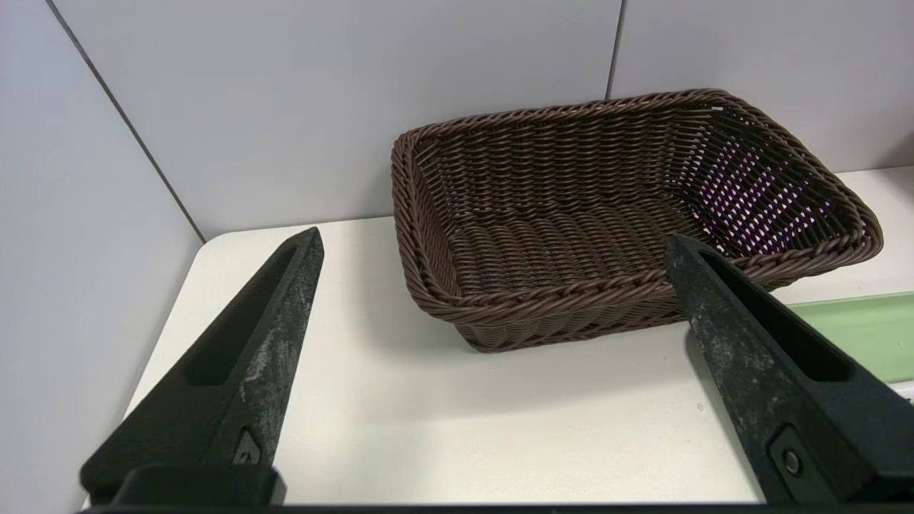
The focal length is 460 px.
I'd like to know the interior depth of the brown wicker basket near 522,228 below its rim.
~9.2 cm

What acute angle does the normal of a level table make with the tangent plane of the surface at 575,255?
~89 degrees

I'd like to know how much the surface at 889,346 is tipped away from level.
~1 degree

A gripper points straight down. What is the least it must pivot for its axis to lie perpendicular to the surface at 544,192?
~80 degrees

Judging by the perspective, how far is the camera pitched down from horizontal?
~45 degrees

